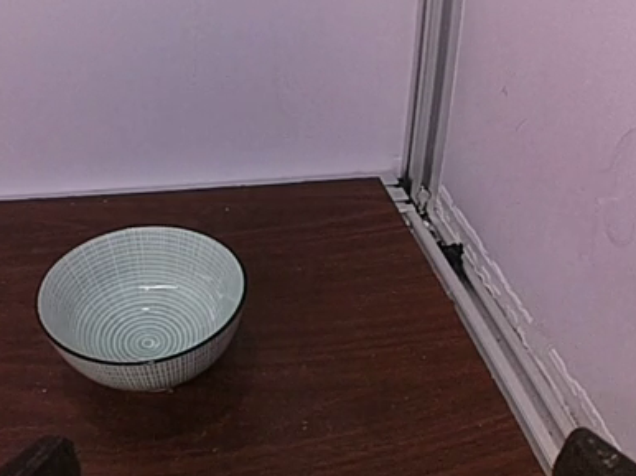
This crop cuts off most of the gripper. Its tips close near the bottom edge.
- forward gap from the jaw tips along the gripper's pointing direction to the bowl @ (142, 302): 0.192 m
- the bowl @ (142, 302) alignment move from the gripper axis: left: 0.098 m, down: 0.106 m
